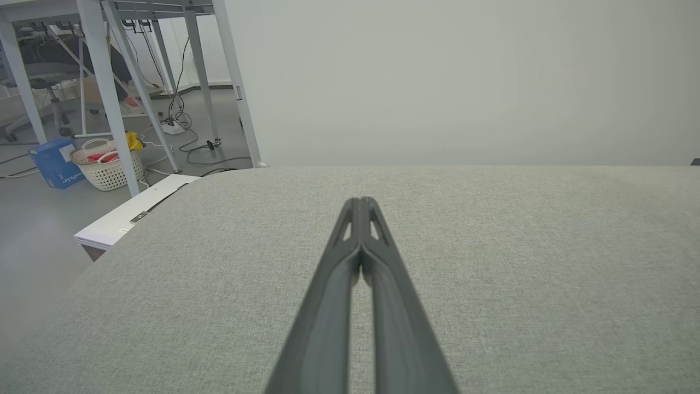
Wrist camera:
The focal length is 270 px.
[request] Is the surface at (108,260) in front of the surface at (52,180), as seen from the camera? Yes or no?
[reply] yes
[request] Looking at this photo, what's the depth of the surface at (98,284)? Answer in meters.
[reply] Roughly 0.282 m from the viewpoint.
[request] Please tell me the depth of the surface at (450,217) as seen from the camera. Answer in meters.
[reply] It's about 0.327 m away.
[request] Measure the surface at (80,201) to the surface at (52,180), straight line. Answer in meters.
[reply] That's roughly 0.261 m.
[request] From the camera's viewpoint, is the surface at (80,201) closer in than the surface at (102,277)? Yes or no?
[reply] no
